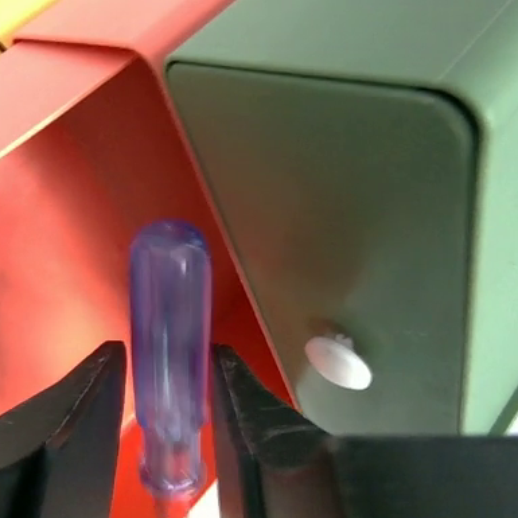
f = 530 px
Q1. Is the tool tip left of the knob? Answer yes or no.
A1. yes

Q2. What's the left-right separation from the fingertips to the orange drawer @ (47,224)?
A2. left: 4.7 cm

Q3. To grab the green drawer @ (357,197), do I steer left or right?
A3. right

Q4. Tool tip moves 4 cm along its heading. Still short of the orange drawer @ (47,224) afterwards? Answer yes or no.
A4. yes

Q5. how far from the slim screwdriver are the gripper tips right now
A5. 1.2 cm

